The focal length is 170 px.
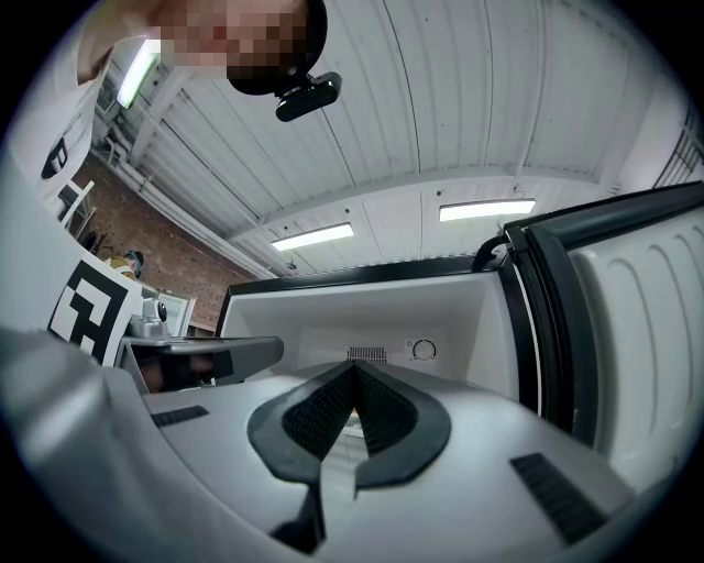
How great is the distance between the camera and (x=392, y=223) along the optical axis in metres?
2.21

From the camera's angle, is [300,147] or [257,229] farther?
[257,229]

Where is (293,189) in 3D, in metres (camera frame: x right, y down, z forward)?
(-0.712, -1.066, 1.757)

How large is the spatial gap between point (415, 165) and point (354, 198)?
0.72 metres

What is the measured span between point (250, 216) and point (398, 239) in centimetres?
224.5

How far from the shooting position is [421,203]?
1.87m

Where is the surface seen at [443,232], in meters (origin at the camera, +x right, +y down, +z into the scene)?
(1.382, -0.725, 2.310)

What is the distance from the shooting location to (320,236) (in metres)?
1.97

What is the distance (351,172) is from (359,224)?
79.8cm

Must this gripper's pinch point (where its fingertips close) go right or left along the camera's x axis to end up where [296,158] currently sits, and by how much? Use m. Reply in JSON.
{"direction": "left", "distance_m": 0.573}

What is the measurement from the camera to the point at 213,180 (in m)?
1.49

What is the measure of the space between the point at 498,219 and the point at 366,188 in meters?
2.02

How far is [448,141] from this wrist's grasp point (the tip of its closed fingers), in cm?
192.8

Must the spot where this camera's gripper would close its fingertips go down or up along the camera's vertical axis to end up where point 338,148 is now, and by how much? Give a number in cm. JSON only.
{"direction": "up", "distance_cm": 130.3}

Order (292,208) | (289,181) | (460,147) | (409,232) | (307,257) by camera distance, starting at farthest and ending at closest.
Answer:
1. (307,257)
2. (409,232)
3. (292,208)
4. (289,181)
5. (460,147)

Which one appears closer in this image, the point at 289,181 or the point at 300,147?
the point at 300,147

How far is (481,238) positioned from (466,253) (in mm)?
466

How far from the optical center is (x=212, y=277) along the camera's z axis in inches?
86.91

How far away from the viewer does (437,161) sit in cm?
135.5

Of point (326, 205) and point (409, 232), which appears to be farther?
point (409, 232)

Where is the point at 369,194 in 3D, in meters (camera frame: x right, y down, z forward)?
(0.159, -0.880, 1.586)

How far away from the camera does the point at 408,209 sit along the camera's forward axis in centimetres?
196.6

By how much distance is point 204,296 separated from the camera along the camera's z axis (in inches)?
80.12

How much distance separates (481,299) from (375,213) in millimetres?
2126

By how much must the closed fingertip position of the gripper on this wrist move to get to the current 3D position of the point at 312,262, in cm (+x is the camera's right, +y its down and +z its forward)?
(-80.6, -40.6, 315.2)

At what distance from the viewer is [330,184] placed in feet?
5.58

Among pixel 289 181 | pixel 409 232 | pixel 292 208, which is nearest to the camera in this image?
pixel 289 181
